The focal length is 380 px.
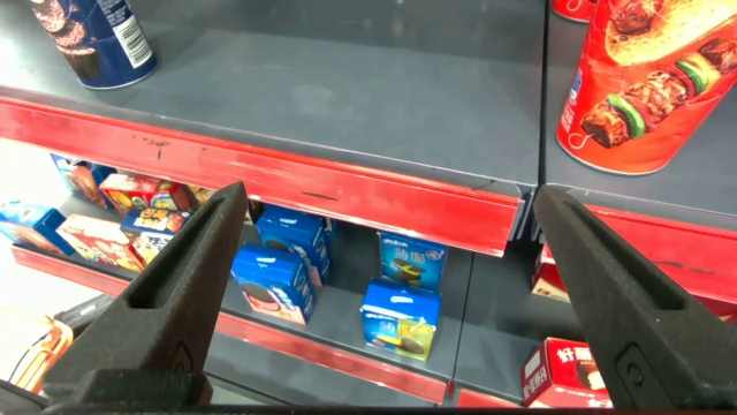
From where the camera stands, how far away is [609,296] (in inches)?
3.37

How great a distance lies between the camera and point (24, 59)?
355 mm

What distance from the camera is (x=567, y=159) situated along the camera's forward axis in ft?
0.79

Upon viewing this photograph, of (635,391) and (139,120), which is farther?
(139,120)

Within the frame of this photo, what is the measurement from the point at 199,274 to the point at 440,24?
1.154ft

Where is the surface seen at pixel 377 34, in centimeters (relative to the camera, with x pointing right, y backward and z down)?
(0.9, -35.8, -16.4)

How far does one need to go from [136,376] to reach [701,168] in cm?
29.6

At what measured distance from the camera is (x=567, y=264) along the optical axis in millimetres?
104

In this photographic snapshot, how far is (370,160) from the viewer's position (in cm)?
25.9

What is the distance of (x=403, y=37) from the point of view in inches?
13.87

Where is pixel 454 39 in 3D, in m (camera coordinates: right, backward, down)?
(0.079, -0.343, -0.152)

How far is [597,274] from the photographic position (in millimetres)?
90

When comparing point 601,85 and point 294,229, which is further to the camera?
point 294,229

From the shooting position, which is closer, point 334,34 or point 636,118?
point 636,118

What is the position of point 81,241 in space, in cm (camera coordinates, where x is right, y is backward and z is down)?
(-55.3, -72.5, 6.8)

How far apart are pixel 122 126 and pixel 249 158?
0.12m

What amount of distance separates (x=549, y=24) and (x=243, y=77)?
0.924ft

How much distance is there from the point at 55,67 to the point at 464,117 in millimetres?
373

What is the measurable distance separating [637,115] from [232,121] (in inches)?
10.39

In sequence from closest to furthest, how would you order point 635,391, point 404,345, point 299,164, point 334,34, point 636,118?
point 635,391 < point 636,118 < point 299,164 < point 334,34 < point 404,345

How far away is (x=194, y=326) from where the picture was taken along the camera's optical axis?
0.273 feet

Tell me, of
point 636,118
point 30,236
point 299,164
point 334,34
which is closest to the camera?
point 636,118

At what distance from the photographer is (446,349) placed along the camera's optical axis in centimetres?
59.3
